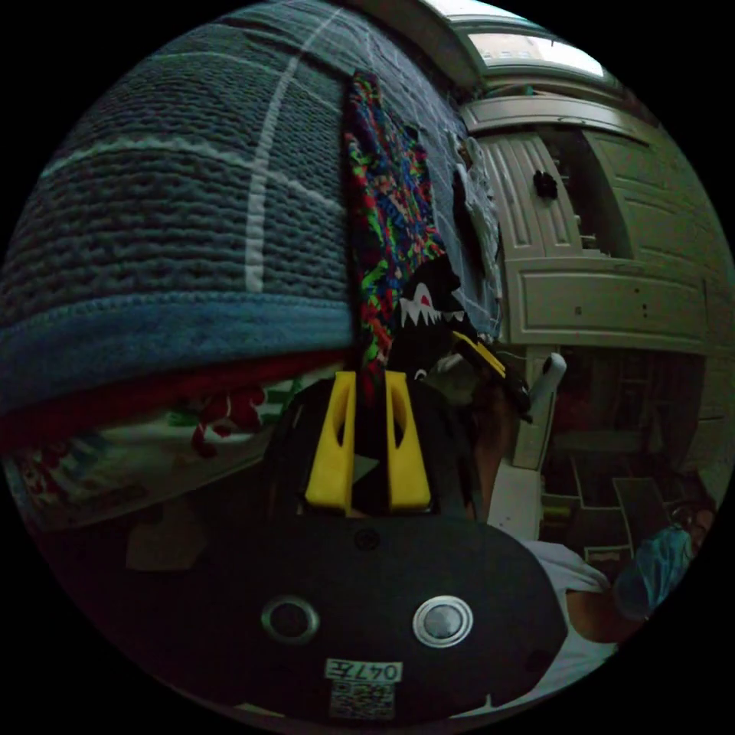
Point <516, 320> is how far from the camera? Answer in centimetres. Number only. 110.1
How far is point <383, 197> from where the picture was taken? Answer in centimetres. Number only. 19.1
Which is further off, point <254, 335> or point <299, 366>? point <299, 366>
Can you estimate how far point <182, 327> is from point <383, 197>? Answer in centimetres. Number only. 23.2
